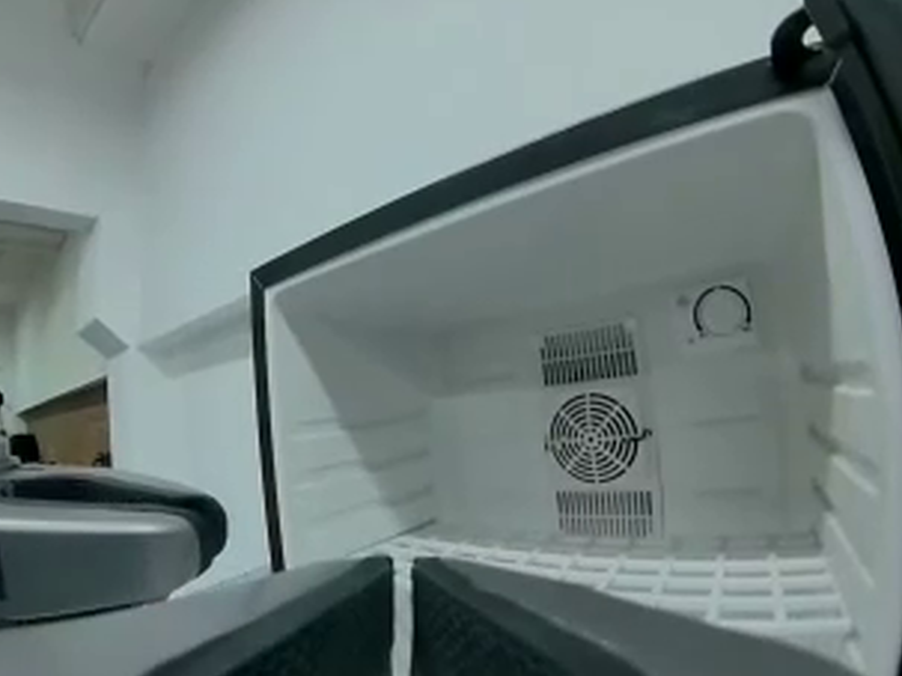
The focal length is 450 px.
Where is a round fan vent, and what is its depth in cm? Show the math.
Location: (596, 436)
Endpoints: (561, 405), (627, 471)
Size in the image = √((627 − 561)² + (471 − 405)²) = 93 px
True size ≈ 8.4 cm
Depth = focal length × true size ÷ size in the image = 450 × 8.4 ÷ 93 = 40.6 cm
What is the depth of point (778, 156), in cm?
16.0
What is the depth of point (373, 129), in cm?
111.6
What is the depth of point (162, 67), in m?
2.207
